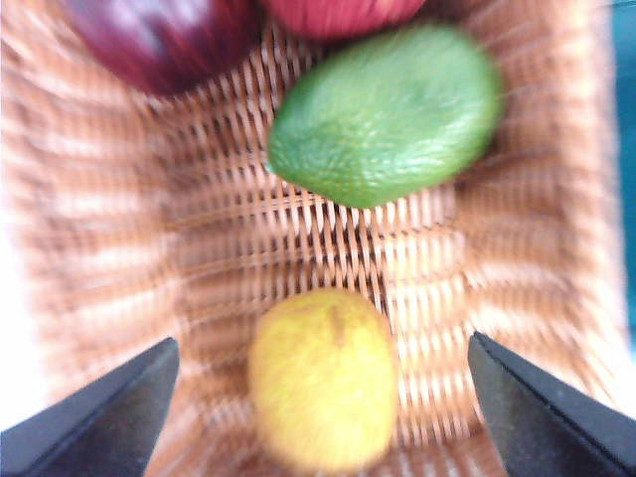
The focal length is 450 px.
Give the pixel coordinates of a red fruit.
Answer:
(343,13)

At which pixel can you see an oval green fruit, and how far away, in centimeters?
(387, 116), 14.5 centimeters

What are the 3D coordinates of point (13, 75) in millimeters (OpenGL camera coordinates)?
(-105, 55, -152)

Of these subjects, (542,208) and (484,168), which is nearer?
(542,208)

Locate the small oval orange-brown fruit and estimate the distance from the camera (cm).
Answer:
(323, 378), 15.6 cm

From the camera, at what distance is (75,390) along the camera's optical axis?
0.536ft

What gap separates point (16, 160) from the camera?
154mm

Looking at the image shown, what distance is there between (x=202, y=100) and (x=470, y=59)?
0.371 ft

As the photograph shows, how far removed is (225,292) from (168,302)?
25mm

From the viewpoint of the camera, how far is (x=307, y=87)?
0.503 ft

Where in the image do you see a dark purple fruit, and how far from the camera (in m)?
(160, 41), 0.149 m

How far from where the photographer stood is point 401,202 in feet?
0.642

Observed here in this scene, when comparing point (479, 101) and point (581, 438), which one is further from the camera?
point (479, 101)

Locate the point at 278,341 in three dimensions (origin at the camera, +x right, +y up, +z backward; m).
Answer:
(-0.017, -0.037, -0.163)

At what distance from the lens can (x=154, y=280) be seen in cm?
19.6

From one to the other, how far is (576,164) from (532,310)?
5.5cm

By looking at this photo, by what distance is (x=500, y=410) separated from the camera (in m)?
0.103

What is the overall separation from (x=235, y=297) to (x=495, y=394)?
13.0 cm

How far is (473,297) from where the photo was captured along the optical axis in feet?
0.643

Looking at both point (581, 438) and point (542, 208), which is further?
point (542, 208)

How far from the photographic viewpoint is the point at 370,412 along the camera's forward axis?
0.158 m
